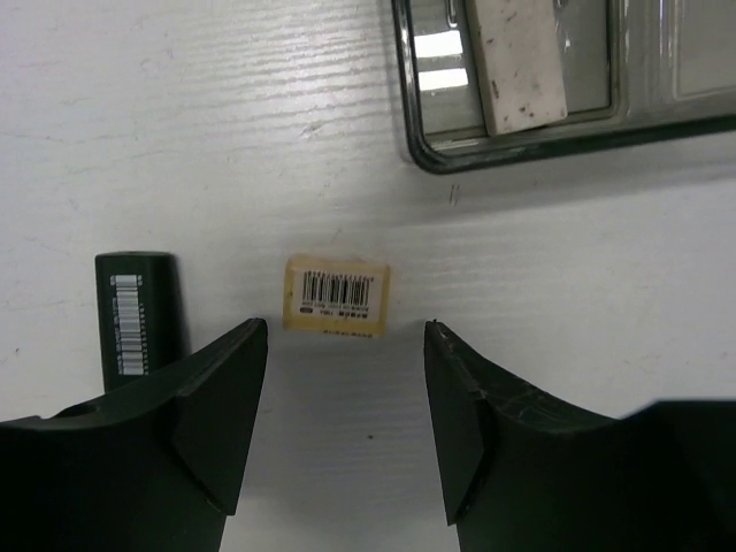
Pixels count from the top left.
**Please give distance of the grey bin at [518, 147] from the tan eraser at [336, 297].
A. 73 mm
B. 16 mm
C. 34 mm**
A. 73 mm

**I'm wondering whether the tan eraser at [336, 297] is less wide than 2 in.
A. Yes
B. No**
A. Yes

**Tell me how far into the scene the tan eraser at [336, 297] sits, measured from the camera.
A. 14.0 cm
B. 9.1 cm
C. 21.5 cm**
A. 14.0 cm

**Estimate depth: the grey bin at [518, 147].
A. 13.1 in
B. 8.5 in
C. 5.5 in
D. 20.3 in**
C. 5.5 in

